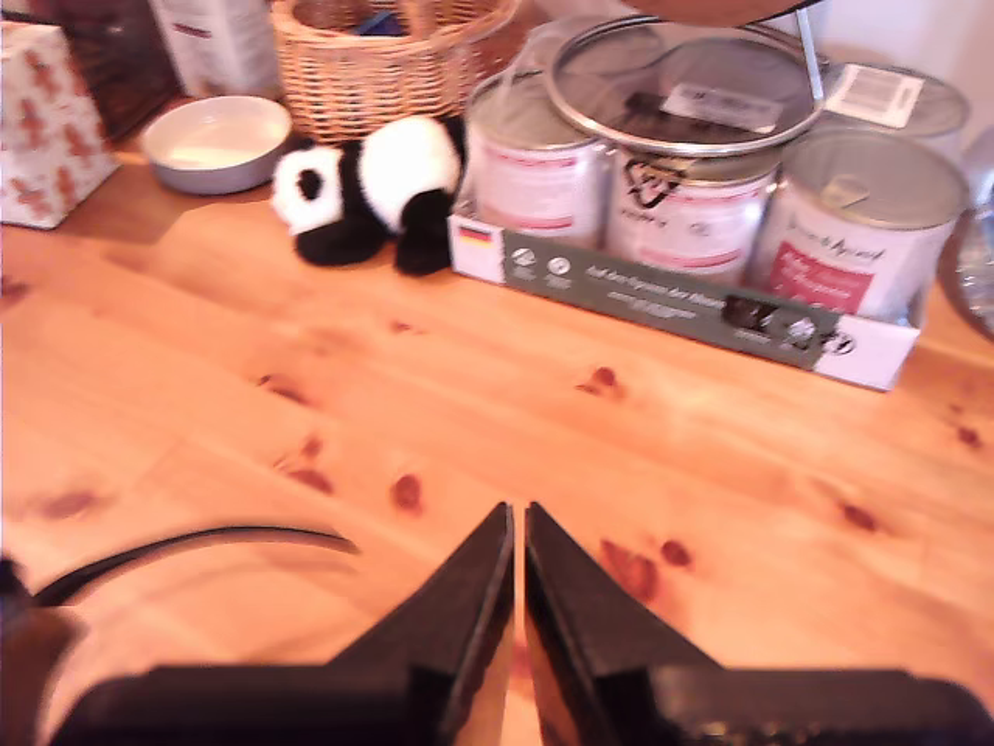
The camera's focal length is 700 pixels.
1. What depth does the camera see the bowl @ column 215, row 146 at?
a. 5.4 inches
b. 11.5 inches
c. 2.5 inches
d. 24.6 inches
d
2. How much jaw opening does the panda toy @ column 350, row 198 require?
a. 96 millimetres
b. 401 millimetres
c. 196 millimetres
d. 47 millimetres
a
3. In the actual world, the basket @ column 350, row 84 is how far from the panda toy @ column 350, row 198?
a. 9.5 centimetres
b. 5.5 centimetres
a
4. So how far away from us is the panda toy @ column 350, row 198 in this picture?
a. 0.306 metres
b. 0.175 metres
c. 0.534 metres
c
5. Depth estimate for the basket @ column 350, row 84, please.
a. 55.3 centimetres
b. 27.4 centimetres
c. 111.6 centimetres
a
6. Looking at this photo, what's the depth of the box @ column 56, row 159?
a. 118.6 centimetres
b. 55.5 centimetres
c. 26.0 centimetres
b
